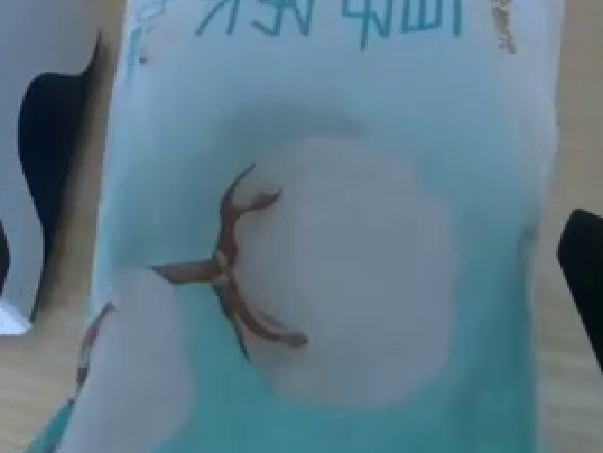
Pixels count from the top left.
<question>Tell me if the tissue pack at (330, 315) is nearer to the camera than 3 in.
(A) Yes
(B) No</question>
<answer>(B)</answer>
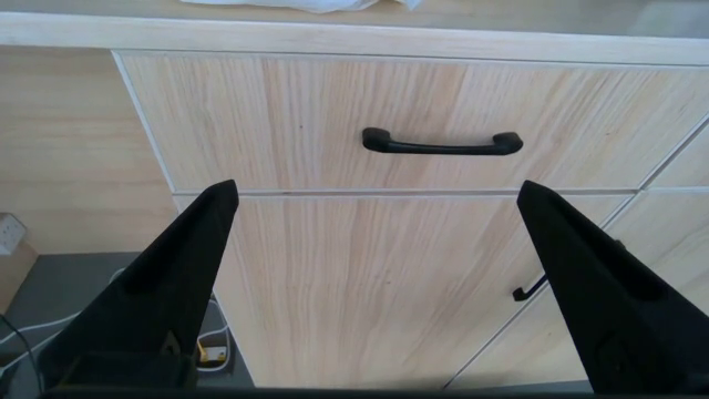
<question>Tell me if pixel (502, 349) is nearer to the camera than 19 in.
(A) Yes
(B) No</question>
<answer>(B)</answer>
